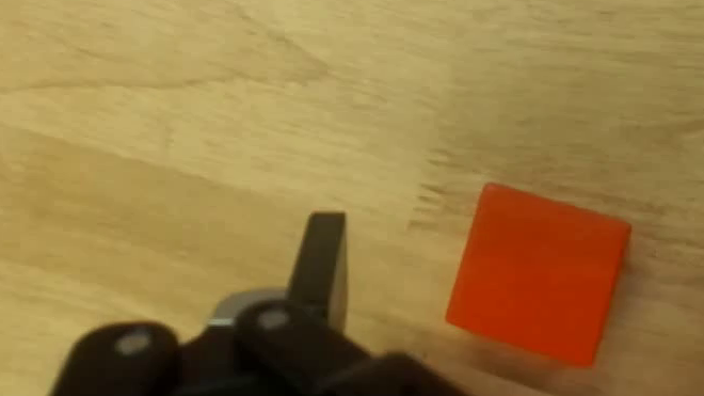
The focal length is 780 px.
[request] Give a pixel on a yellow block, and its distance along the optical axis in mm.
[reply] can't see any yellow block
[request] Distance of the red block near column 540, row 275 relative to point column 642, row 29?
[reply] ~74 millimetres
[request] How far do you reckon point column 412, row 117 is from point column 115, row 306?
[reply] ~95 millimetres
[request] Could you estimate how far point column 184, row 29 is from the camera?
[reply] ~221 millimetres
